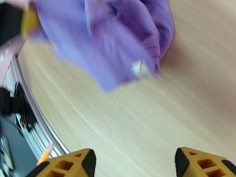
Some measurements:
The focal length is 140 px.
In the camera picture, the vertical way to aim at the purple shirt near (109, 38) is up.
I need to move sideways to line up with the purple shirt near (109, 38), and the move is three centimetres to the left.
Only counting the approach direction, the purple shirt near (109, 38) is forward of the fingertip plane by ten centimetres.
